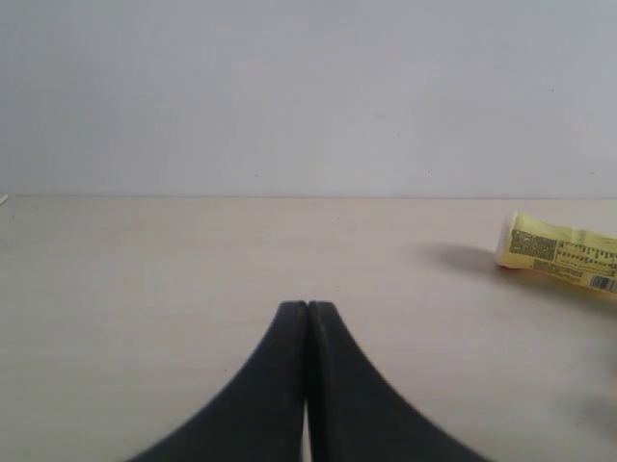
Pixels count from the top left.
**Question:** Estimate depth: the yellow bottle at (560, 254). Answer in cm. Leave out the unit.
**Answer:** 51.2

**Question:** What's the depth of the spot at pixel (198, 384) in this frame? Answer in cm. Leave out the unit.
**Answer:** 38.4

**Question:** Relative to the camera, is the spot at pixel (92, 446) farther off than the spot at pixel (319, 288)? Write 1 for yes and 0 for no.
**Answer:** 0

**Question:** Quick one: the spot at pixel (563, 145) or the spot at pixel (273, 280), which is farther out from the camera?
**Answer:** spot at pixel (563, 145)

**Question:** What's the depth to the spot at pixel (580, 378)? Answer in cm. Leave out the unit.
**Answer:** 39.3

